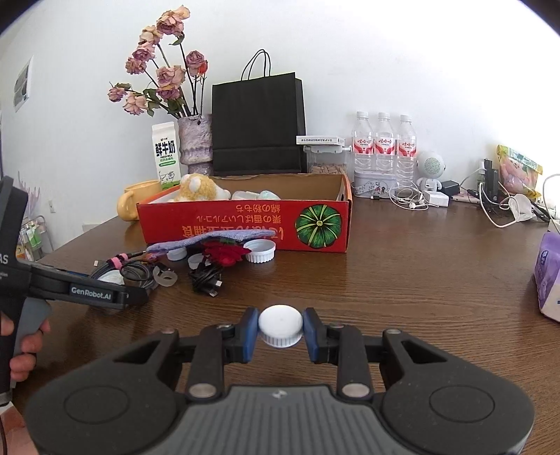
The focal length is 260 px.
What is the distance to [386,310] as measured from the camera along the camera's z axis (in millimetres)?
229

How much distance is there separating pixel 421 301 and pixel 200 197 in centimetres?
34.9

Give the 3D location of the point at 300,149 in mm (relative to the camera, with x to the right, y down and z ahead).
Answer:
(50, -266, 636)

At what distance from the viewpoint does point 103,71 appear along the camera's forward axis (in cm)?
75.2

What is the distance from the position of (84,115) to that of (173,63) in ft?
1.969

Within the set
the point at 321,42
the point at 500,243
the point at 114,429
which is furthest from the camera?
the point at 321,42

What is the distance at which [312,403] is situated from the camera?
0.170 ft

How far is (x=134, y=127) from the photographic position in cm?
84.2

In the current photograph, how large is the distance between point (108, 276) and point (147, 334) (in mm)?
118

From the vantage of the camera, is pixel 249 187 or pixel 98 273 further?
pixel 249 187

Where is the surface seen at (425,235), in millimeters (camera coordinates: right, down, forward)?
(242, -29, 389)

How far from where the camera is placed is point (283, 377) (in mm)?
170

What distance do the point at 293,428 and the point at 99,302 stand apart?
209mm

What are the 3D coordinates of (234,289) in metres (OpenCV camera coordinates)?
(-0.049, 0.040, 0.276)

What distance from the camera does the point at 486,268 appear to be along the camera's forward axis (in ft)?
0.915

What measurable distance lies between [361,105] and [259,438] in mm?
792

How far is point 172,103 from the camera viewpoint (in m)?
0.641

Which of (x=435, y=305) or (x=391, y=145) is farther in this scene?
(x=391, y=145)

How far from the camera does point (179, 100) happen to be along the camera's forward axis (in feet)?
2.020

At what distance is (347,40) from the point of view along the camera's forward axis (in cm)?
55.7

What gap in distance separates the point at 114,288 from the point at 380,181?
1.979 ft

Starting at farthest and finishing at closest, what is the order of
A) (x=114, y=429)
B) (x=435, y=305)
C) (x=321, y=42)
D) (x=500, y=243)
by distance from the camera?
1. (x=321, y=42)
2. (x=500, y=243)
3. (x=435, y=305)
4. (x=114, y=429)

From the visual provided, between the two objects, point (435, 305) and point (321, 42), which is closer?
point (435, 305)
